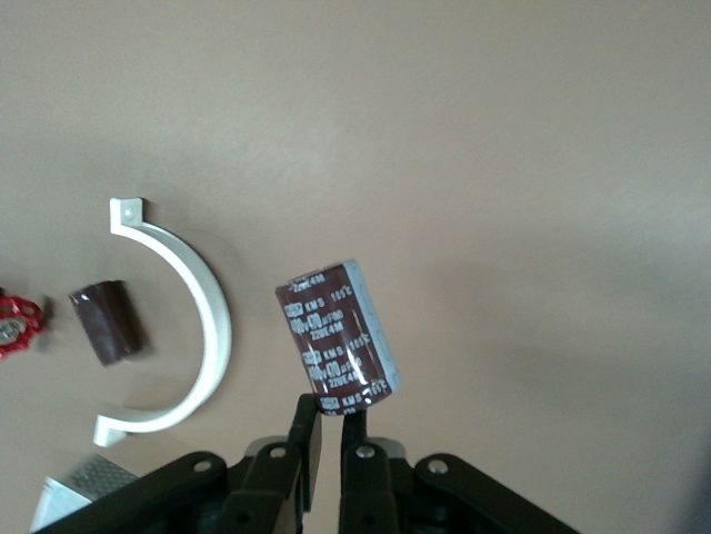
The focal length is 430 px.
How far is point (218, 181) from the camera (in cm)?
31.0
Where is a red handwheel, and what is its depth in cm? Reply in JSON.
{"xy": [20, 316], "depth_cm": 33.4}
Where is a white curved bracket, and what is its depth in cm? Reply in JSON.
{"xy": [122, 422], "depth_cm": 33.3}
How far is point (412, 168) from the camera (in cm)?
28.5
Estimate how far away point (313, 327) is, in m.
0.129
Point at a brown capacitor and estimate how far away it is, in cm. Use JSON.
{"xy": [102, 305], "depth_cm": 31.9}
